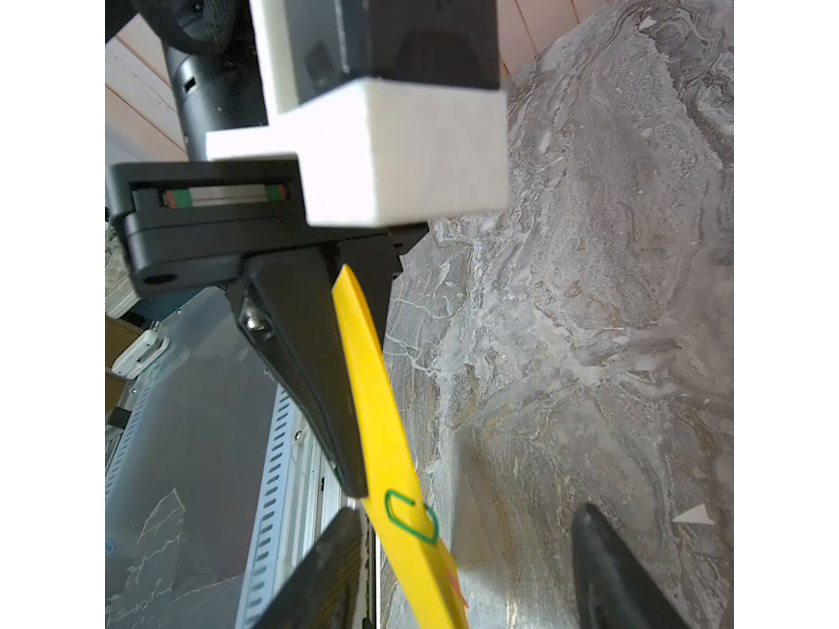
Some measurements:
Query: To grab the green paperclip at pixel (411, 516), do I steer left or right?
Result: left
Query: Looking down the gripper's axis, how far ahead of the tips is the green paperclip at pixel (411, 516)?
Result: around 1.4 centimetres
